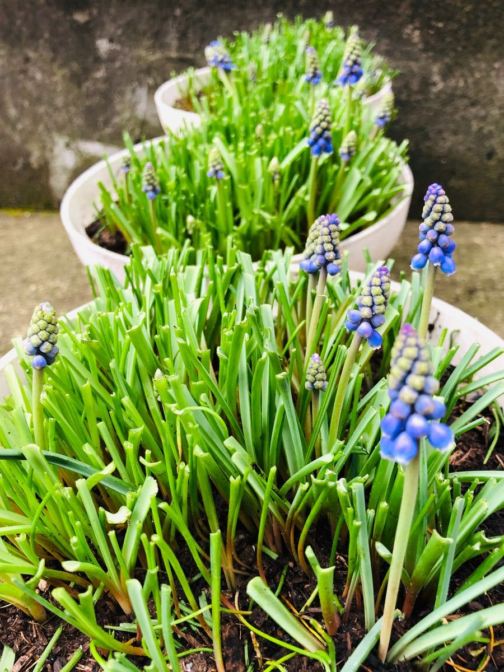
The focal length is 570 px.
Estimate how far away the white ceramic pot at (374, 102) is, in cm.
68.2
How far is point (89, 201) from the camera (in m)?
0.469
